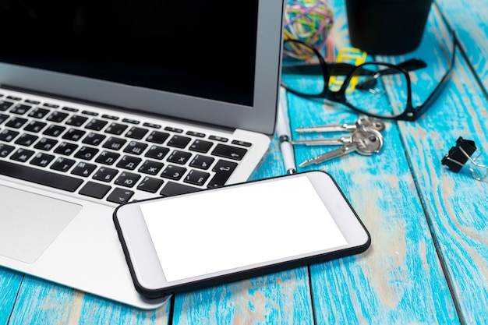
The length of the metal key at (346, 125) is about 0.065 meters.
The estimated width of the glasses lens at (378, 90) is 0.048 meters.
Physically, the smartphone is about 0.137 meters in length.
